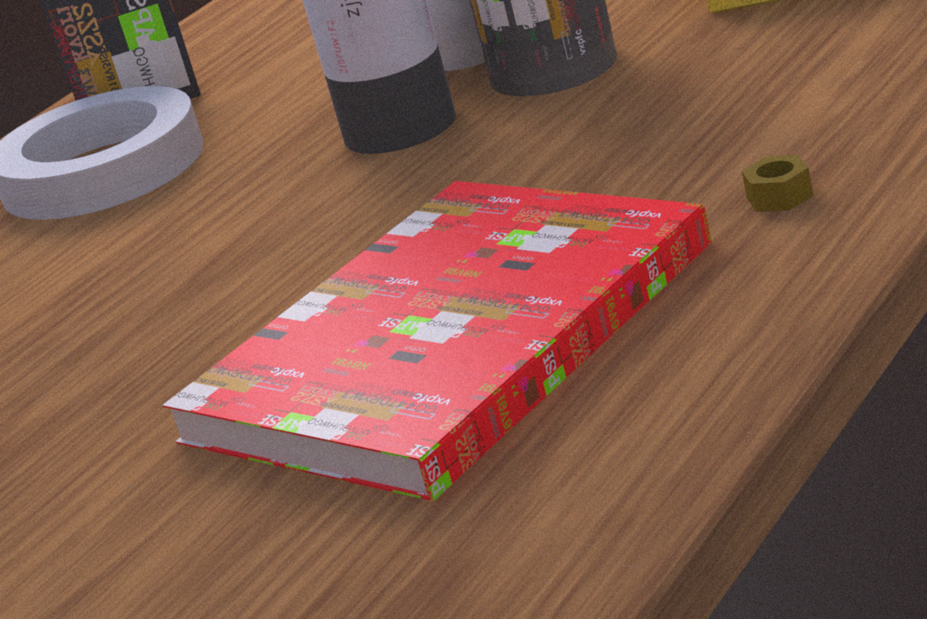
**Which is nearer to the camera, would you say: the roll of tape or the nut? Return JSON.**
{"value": "nut"}

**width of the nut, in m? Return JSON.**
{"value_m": 0.028}

